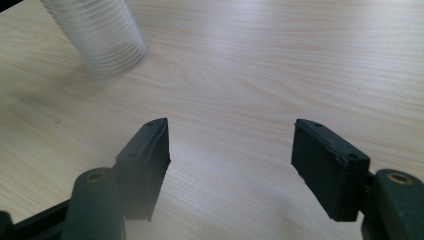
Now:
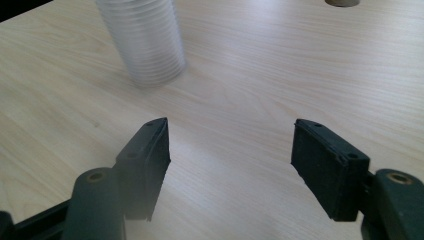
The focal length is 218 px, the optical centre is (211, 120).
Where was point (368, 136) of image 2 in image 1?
[325, 99]
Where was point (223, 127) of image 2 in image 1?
[183, 108]
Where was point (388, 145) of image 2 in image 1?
[344, 105]
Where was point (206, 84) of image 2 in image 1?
[167, 69]
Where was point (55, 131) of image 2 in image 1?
[18, 134]
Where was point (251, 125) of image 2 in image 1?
[211, 103]
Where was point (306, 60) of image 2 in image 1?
[267, 32]
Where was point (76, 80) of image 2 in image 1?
[39, 81]
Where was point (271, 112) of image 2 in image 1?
[231, 88]
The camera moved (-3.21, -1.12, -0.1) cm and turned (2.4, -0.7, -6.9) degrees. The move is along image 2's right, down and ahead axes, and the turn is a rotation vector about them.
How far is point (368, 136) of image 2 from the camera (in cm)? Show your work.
In image 1: (325, 99)
Lens distortion: small
Corrected for the turn = (325, 99) rotated by (-2.4, 0.7, 6.9) degrees = (329, 122)
Disparity in x = 329 - 368 = -39 px
Pixels from centre = 329 - 211 = 118 px
Depth = (focal length * move right - pixels from centre * move ahead) / disparity = (218 * (-3.21) - 118 * (-0.1)) / (-39) = (-699.78 - (-11.8)) / (-39) = -687.98 / (-39) = 17.6 cm
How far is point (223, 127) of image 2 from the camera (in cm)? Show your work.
In image 1: (183, 108)
Lens distortion: small
Corrected for the turn = (183, 108) rotated by (-2.4, 0.7, 6.9) degrees = (187, 114)
Disparity in x = 187 - 223 = -36 px
Pixels from centre = 187 - 211 = -24 px
Depth = (focal length * move right - pixels from centre * move ahead) / disparity = (218 * (-3.21) - (-24) * (-0.1)) / (-36) = (-699.78 - 2.4) / (-36) = -702.18 / (-36) = 19.5 cm
